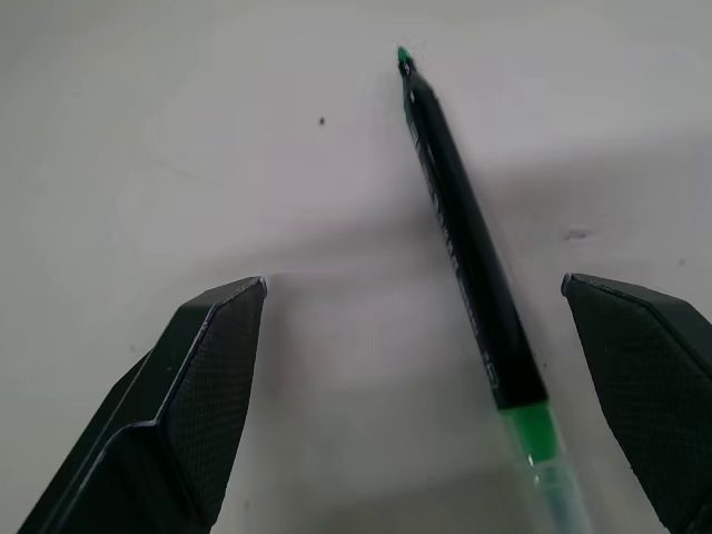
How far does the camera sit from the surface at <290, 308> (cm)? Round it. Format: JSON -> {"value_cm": 12}
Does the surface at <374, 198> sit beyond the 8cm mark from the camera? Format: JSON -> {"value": true}
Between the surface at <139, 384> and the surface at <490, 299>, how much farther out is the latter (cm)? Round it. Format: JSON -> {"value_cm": 4}
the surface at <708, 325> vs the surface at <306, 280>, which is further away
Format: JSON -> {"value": "surface at <306, 280>"}
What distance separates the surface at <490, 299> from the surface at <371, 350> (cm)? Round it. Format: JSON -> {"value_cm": 3}
